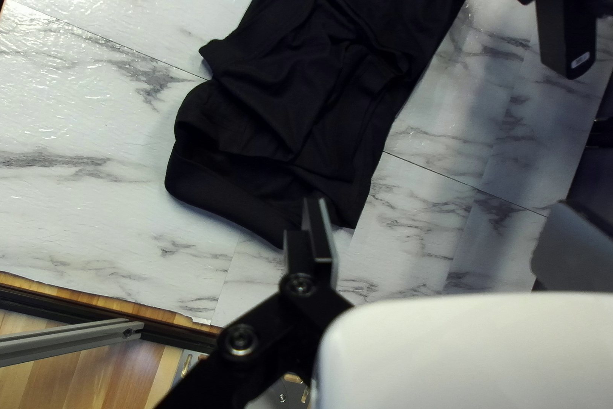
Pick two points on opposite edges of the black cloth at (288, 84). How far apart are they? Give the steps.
True size ≈ 24.3 cm
Edge pixels: (205, 45), (388, 132)
Apparent size = √((388 - 205)² + (132 - 45)²) = 203 px
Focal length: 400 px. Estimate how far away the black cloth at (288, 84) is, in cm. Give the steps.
Depth = focal length × true size / apparent size = 400 × 24.3 / 203 = 47.9 cm
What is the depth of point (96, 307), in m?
0.454
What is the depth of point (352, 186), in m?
0.496
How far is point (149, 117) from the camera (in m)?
0.444
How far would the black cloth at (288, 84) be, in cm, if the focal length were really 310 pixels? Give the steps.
Depth = focal length × true size / apparent size = 310 × 24.3 / 203 = 37.1 cm
